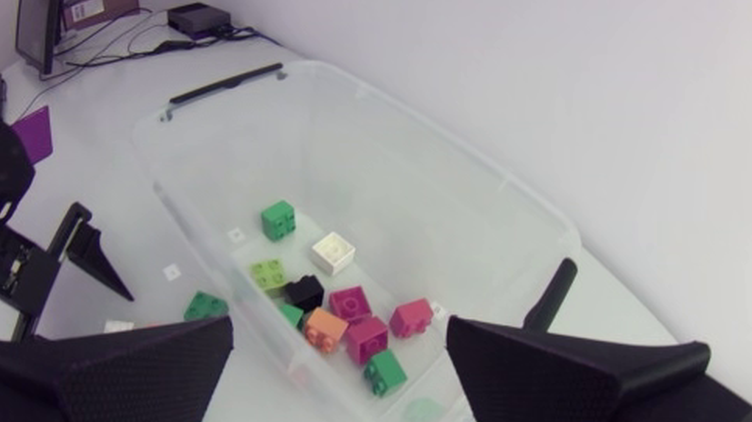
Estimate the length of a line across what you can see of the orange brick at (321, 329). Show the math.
True size: about 3.2 cm
Endpoints: (306, 320), (338, 340)
Apparent size = sqrt((338 - 306)^2 + (340 - 320)^2) = 38 px
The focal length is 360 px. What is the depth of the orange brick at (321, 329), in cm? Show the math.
Depth = focal length * true size / apparent size = 360 * 3.2 / 38 = 30.3 cm
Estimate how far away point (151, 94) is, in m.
0.581
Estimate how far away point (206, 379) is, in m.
0.084
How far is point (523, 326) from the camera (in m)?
0.148
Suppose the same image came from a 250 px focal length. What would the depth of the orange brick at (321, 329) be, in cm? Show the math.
Depth = focal length * true size / apparent size = 250 * 3.2 / 38 = 21.1 cm
